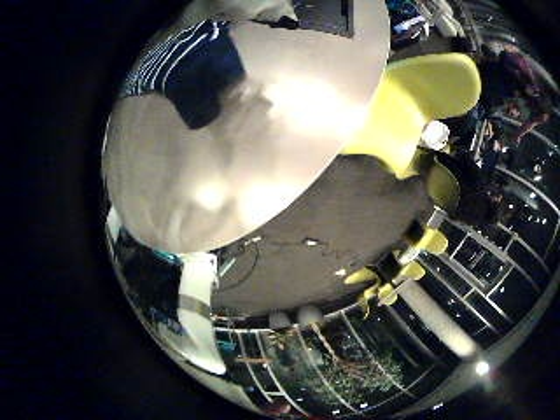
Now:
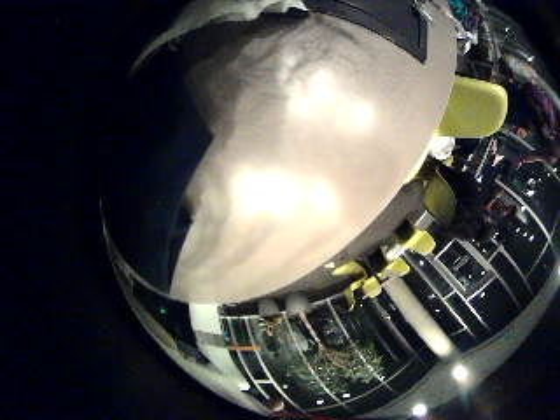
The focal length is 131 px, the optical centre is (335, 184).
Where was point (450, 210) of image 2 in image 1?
[453, 195]
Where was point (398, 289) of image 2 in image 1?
[414, 294]
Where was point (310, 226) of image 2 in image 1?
[289, 131]
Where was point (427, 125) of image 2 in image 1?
[367, 72]
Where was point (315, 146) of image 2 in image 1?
[289, 77]
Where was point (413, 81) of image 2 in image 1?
[344, 48]
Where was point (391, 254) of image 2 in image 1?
[404, 259]
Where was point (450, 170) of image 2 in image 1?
[449, 157]
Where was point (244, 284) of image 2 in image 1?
[234, 203]
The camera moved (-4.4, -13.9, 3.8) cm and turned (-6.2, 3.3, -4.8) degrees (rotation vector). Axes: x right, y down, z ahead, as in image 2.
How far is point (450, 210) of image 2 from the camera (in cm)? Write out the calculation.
Same point in image 1: (453, 195)
Lens distortion: too large to triangulate
Depth ≈ 82.1 cm
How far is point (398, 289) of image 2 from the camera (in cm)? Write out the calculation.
Same point in image 1: (414, 294)
Lens distortion: too large to triangulate
Depth ≈ 246.1 cm
